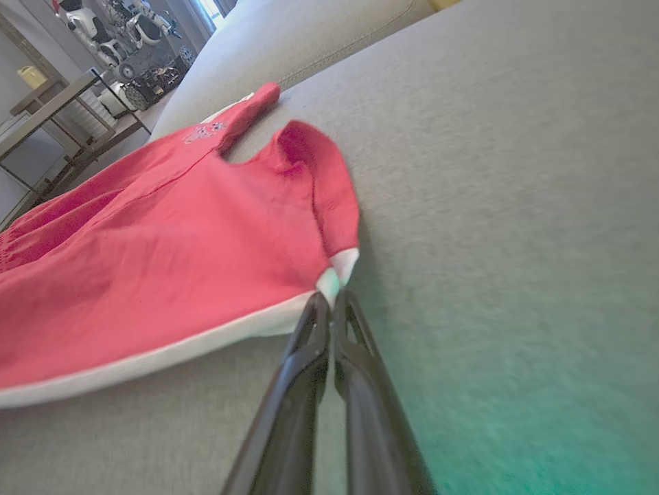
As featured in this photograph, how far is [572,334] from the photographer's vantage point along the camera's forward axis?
9.7cm

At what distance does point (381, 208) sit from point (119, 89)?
12.375ft

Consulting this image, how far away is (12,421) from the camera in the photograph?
195 mm

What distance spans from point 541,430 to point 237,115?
30.4 cm

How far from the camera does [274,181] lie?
0.195 metres

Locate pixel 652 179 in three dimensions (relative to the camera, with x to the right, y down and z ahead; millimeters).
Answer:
(110, -23, 113)

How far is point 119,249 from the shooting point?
206mm

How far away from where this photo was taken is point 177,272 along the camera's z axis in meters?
0.180

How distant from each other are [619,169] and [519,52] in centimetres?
10.9

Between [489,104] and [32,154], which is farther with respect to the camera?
[32,154]

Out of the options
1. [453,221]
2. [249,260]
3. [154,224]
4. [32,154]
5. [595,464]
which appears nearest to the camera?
[595,464]

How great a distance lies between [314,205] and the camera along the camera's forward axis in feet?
0.555

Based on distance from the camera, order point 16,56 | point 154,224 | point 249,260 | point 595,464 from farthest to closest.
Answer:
1. point 16,56
2. point 154,224
3. point 249,260
4. point 595,464

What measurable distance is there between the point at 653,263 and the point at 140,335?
7.98 inches

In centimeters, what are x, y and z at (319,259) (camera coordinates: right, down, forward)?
(-0.4, 0.5, 13.2)

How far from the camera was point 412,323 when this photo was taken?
12.0 cm

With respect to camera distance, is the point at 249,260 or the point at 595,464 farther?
the point at 249,260

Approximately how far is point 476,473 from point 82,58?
446.1 centimetres

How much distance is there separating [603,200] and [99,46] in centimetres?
404.1

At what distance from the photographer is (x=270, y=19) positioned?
2.408 feet

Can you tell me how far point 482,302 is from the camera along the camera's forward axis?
4.47 inches

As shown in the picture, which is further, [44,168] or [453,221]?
[44,168]

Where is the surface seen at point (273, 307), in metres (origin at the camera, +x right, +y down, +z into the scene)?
(-0.021, 0.023, 0.127)
